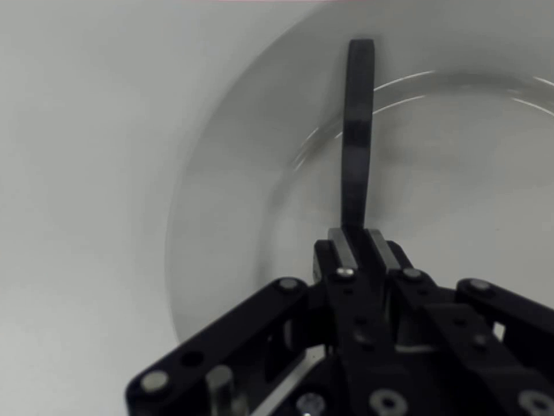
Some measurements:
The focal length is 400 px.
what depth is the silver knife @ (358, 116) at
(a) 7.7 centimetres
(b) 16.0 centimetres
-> (b) 16.0 centimetres
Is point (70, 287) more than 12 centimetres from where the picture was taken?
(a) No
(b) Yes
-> (b) Yes
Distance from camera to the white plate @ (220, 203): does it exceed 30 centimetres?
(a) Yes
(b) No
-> (b) No
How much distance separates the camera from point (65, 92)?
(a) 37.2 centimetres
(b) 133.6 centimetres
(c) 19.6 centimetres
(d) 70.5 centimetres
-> (c) 19.6 centimetres
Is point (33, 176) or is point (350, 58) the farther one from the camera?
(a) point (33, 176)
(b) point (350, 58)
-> (a) point (33, 176)
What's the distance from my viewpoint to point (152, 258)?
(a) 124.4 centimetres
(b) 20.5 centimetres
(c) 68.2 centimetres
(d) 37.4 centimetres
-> (b) 20.5 centimetres
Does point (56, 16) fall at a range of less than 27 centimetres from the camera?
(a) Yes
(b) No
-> (a) Yes
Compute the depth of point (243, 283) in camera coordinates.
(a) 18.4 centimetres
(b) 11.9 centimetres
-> (a) 18.4 centimetres
